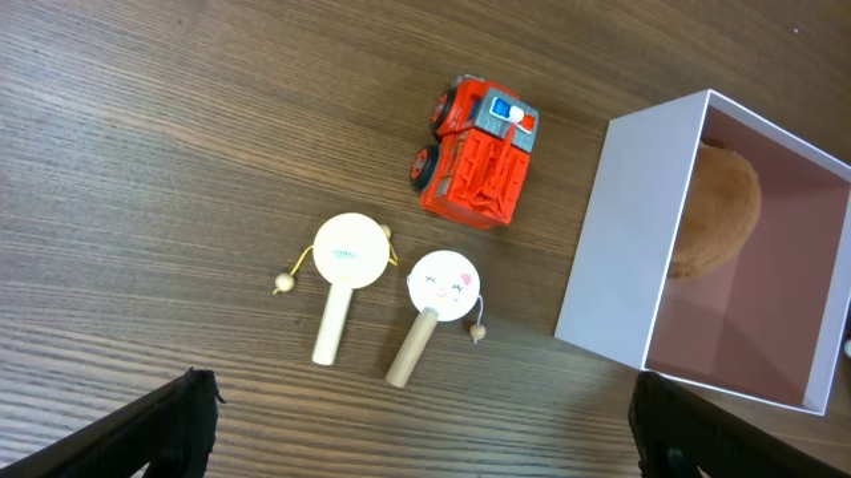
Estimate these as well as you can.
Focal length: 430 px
**Question:** What is the separation between the fingertips and the red toy truck, in centimeters? No need to be exact. Digits only.
**Answer:** 18

